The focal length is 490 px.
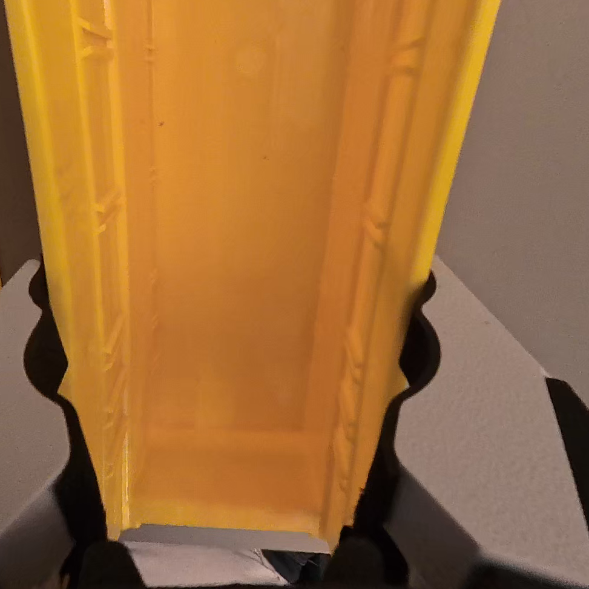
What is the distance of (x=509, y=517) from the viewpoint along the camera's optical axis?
0.225 ft

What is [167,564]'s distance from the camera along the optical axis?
0.49 metres

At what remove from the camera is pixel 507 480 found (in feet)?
0.24

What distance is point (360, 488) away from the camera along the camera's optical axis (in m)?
0.17

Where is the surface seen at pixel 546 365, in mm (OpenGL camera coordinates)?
(162, -46, -343)

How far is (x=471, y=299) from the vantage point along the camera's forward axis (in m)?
0.11

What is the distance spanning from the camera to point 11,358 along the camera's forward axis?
85 millimetres

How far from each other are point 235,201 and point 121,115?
0.07 meters

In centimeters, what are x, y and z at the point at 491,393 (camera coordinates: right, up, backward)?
(3.2, -1.7, -8.7)

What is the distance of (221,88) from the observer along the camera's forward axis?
191mm

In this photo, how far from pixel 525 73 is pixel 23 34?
9.07 inches

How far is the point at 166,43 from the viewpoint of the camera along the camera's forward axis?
18.1cm

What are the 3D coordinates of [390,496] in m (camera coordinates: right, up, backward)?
(0.013, -0.030, -0.075)

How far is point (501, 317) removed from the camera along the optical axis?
32.0 cm
